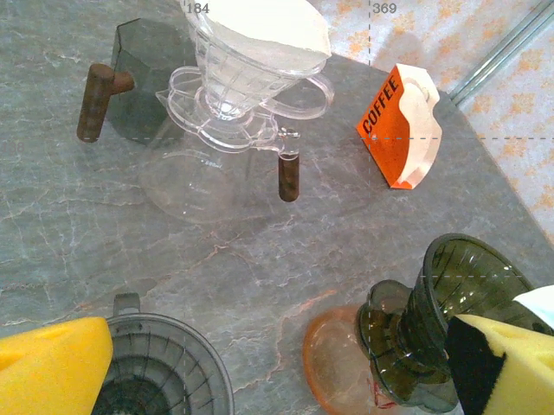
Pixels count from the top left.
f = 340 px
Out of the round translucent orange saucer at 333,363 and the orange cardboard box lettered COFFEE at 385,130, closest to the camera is the round translucent orange saucer.
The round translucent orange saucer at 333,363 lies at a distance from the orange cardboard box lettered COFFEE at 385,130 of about 0.347 m.
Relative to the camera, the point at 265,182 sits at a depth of 0.415 m.
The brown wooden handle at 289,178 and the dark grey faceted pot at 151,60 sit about 0.169 m from each other.
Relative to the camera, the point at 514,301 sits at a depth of 0.230 m.
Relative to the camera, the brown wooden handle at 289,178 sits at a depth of 0.344 m.
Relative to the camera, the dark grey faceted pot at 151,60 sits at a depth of 0.310 m.
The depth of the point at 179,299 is 0.294 m.
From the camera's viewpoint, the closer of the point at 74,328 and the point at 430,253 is the point at 74,328.
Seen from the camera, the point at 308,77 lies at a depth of 0.228 m.
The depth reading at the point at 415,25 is 0.702 m.
